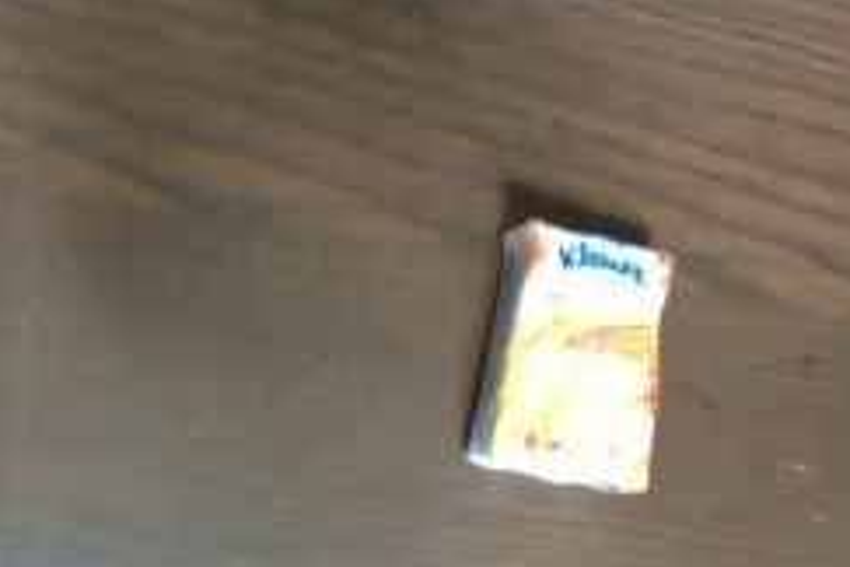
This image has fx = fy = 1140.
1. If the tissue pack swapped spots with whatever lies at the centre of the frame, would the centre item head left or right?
Right
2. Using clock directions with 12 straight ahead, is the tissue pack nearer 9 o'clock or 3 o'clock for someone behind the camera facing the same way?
3 o'clock
